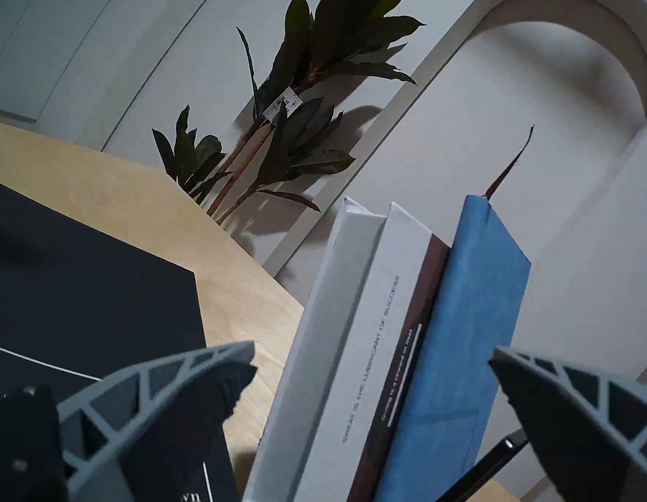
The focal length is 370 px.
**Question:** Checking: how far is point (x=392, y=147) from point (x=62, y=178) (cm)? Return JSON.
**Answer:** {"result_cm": 129.3}

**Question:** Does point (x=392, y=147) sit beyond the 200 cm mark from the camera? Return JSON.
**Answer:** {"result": false}

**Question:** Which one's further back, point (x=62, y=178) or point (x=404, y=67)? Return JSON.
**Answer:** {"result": "point (x=404, y=67)"}

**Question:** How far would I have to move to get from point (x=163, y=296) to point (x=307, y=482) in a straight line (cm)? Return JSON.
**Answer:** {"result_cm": 17.3}

